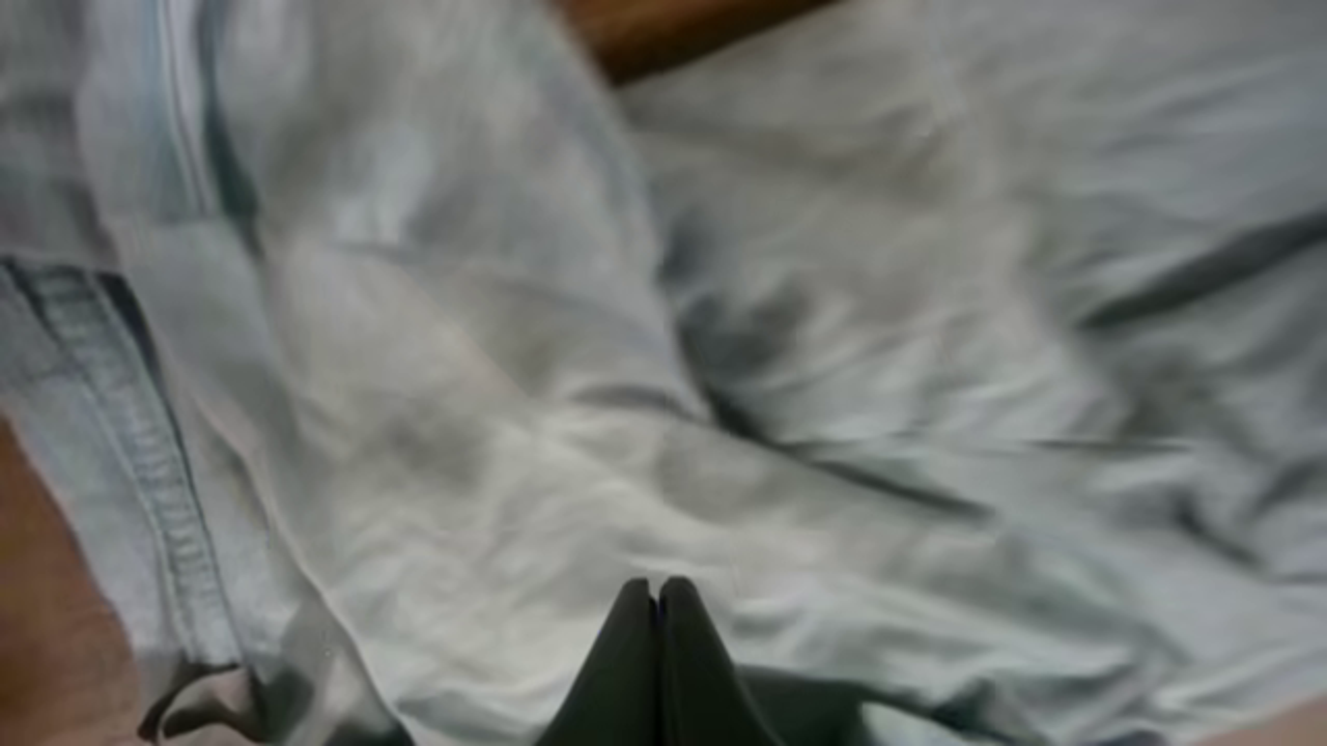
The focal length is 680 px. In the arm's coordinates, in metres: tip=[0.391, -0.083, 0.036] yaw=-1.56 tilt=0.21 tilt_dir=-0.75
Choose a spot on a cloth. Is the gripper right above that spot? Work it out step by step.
Cloth: at (817, 330)
Where the gripper would land: (631, 485)
Offset right in the picture ~ 0.037 m
Offset up in the picture ~ 0.030 m
Picture right, in the arm's axes = (cos(yaw), sin(yaw)) = (cos(-1.56), sin(-1.56)) = (0.011, -1.000)
Picture up, in the arm's axes = (-sin(yaw), cos(yaw)) = (1.000, 0.011)
Move = offset right * picture right + offset up * picture up = 0.037 * (0.011, -1.000) + 0.030 * (1.000, 0.011) = (0.030, -0.037) m
Goal = tip + move = (0.391, -0.083) + (0.030, -0.037) = (0.421, -0.120) m
Distance to move = sqrt(0.030**2 + (-0.037)**2) = 0.048 m
Lined up (within 0.02 m)? 0.048 >= 0.02, so no
